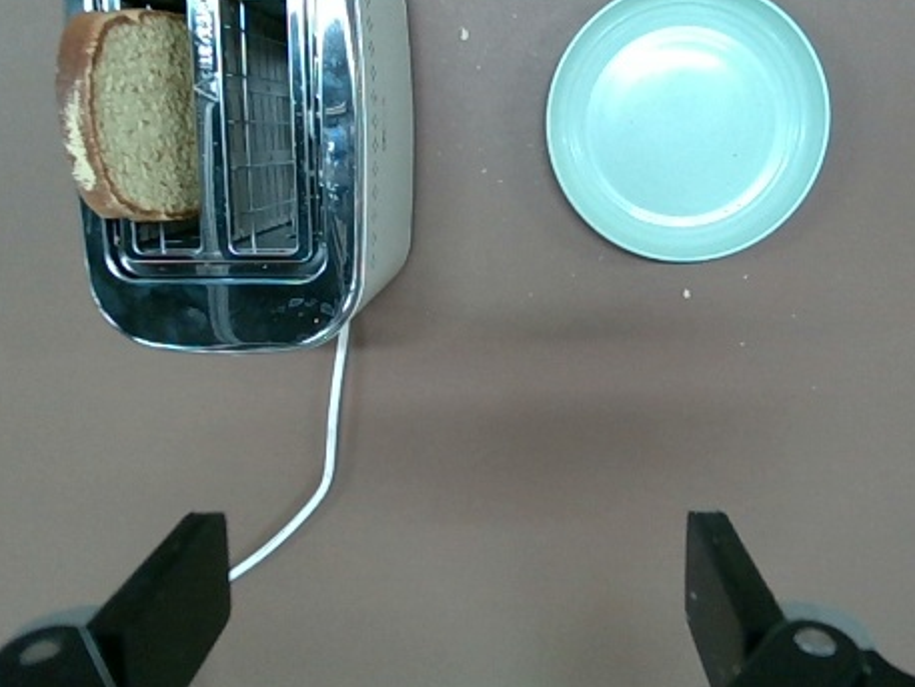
The mint-green plate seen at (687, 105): offset from the fingertips, in the hand frame?
Right by 0.138 metres, up by 0.121 metres and forward by 0.409 metres.
